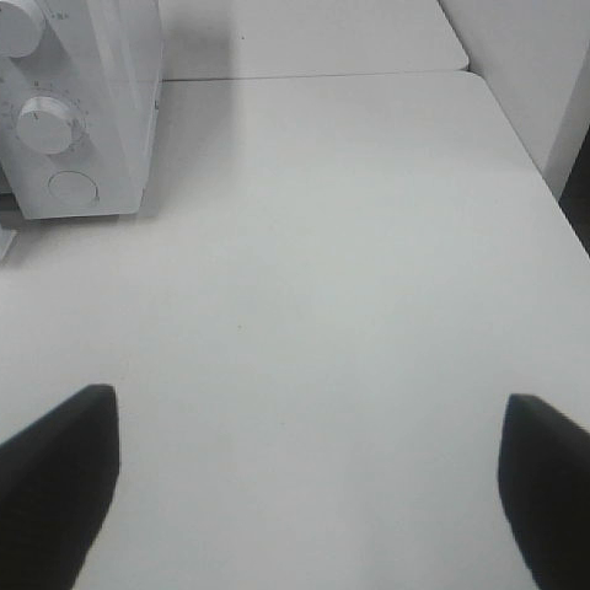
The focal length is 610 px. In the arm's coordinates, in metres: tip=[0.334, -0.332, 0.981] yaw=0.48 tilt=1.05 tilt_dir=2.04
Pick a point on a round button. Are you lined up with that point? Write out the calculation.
Round button: pixel (11, 25)
Spot straight below the gripper: below the image
Offset right in the image ≈ -0.178 m
Offset up in the image ≈ 0.301 m
Image right, in the arm's axes = (cos(yaw), sin(yaw)) = (cos(0.48), sin(0.48)) = (0.887, 0.462)
Image up, in the arm's axes = (-sin(yaw), cos(yaw)) = (-0.462, 0.887)
Move = offset right × image right + offset up × image up = -0.178 × (0.887, 0.462) + 0.301 × (-0.462, 0.887) = (-0.297, 0.185) m
Target = tip + move = (0.334, -0.332) + (-0.297, 0.185) = (0.037, -0.147) m
Length of the move = √((-0.297)² + 0.185²) = 0.350 m
Lined up (within 0.02 m)? 0.350 ≥ 0.02, so no
